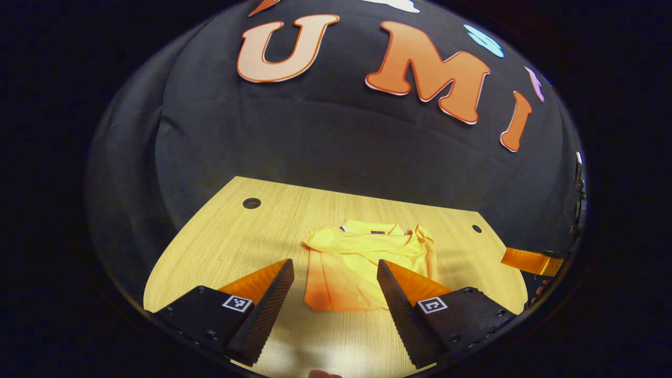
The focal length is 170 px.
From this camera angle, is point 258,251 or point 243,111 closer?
point 258,251

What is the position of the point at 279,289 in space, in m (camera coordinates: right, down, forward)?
(-0.041, 0.080, 0.098)

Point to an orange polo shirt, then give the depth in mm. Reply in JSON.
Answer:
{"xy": [362, 262], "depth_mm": 328}

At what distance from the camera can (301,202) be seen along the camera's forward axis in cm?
50.5

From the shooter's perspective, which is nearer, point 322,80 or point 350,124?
point 322,80

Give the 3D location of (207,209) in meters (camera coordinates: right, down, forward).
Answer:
(-0.386, 0.057, 0.395)

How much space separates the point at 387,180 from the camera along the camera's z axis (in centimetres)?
53.1

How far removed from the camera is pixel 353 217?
482 mm

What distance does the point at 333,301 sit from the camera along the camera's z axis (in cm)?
24.3

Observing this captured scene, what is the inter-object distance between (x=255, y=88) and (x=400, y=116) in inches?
16.60

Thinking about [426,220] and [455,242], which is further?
[426,220]

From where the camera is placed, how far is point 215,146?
1.504 ft

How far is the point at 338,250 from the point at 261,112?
0.47 meters

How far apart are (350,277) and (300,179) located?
15.56 inches

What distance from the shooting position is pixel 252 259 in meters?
0.30

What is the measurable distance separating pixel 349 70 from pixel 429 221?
0.57 m

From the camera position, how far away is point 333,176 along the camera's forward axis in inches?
21.32

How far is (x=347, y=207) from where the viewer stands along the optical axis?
51.6cm

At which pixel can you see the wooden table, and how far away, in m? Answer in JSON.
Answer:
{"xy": [220, 247], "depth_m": 0.303}
